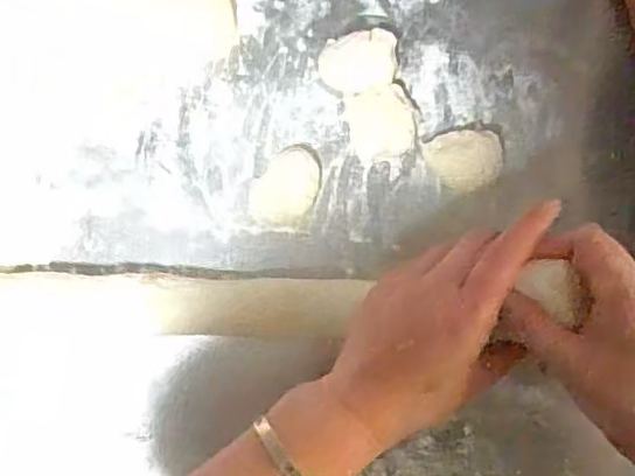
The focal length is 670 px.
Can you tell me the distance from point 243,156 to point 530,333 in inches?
9.03

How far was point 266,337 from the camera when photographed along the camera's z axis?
1.426 feet

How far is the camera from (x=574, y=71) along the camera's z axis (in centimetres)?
45.0

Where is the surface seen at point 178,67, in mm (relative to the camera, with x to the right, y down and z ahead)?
(-98, -120, 470)

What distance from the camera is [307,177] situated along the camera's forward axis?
45.0cm

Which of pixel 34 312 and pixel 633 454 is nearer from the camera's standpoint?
pixel 633 454

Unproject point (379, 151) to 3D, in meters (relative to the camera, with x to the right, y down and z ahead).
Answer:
(0.042, -0.059, 0.455)

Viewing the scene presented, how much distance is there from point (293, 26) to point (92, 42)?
0.143 metres

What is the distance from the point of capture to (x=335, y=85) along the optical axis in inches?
17.91

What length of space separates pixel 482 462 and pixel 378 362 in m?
0.169

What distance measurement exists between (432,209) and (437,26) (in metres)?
0.125

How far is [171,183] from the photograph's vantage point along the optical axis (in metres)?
0.467

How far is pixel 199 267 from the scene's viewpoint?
46.5cm

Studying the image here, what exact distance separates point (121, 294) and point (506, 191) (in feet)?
0.875

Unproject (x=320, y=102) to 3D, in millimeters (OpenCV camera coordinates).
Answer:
(2, -93, 459)

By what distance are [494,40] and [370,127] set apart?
0.103 meters

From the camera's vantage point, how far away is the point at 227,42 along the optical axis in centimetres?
46.5

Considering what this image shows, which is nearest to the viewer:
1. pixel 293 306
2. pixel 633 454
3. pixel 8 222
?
pixel 633 454

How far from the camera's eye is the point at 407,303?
1.118ft

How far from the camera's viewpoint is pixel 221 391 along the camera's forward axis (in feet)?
1.437

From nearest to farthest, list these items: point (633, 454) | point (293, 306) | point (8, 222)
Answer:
1. point (633, 454)
2. point (293, 306)
3. point (8, 222)

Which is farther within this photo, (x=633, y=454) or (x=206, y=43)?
(x=206, y=43)
